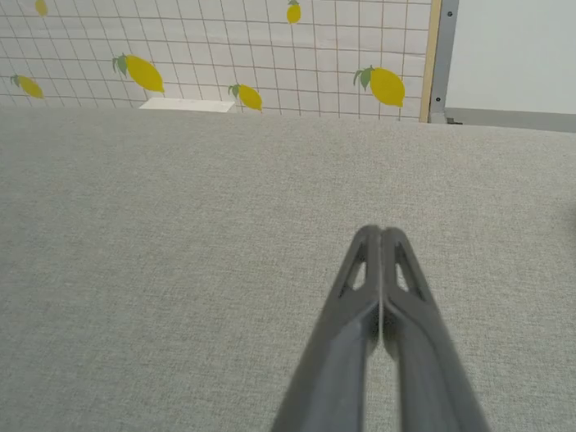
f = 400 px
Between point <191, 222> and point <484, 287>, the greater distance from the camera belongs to point <191, 222>.
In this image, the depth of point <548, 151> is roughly 14.7 inches.
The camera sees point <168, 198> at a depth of 13.7 inches.
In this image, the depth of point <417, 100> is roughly 35.6 inches.
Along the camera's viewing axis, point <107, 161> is 16.0 inches out.
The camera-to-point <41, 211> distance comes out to 14.0 inches.
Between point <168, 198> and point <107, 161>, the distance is 3.9 inches.
